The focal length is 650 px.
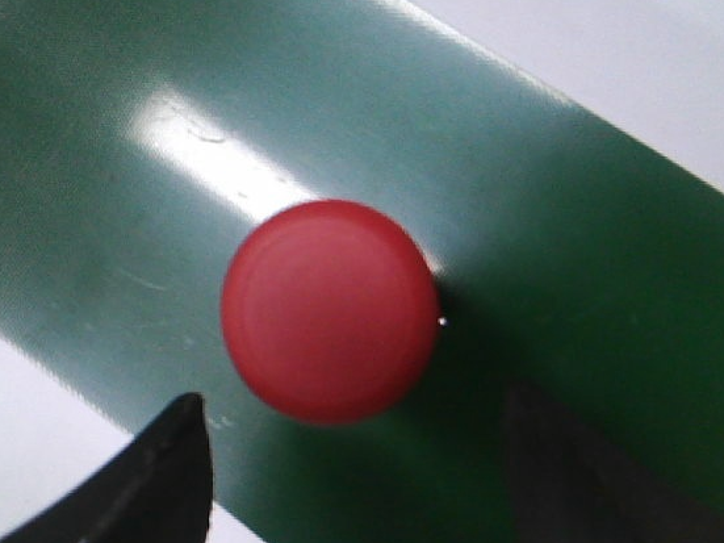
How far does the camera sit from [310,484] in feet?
0.595

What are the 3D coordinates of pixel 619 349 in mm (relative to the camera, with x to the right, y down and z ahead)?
(69, 21, 176)

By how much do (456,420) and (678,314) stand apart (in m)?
0.065

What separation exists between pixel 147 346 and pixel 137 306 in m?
0.012

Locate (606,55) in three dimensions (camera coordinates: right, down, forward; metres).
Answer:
(0.093, -0.083, 0.250)

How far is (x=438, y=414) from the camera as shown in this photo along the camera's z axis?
0.180 meters

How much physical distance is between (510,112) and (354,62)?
47mm

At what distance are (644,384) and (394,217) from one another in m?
0.080

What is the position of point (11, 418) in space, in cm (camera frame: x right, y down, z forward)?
(-14.3, 6.0, 26.3)

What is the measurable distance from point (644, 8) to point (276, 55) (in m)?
0.151

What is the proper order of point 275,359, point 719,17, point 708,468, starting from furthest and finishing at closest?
point 719,17, point 708,468, point 275,359

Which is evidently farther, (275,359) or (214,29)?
(214,29)

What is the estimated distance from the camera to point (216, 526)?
256 mm

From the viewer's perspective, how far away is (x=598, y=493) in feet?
0.256

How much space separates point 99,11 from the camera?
7.64 inches

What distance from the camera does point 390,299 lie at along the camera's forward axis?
0.109 metres

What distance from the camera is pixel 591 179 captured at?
178mm

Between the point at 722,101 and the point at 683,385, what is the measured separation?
0.128m

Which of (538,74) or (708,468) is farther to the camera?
(538,74)

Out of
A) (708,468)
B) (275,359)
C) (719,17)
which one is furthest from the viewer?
(719,17)

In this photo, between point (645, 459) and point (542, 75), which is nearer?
point (645, 459)

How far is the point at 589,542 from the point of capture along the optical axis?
3.13 inches

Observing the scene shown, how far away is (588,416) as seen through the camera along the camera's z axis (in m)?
0.176
